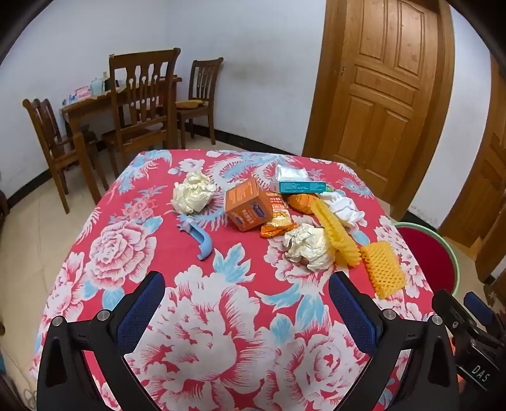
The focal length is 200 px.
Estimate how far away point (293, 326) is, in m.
0.18
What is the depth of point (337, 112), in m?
1.34
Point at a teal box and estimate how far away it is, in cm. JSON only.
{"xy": [285, 187], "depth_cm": 31.2}
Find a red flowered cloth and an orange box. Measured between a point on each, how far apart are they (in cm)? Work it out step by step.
Red flowered cloth: pixel (246, 328), depth ≈ 17.2 cm
Orange box: pixel (248, 207), depth ≈ 24.3 cm
Gap across the image ≈ 12.3 cm
Depth gap = 24.3 - 17.2 = 7.1 cm
Straight-line distance = √(gap across the image² + depth gap²) = √(12.3² + 7.1²) = 14.2 cm
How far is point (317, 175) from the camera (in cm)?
42.9
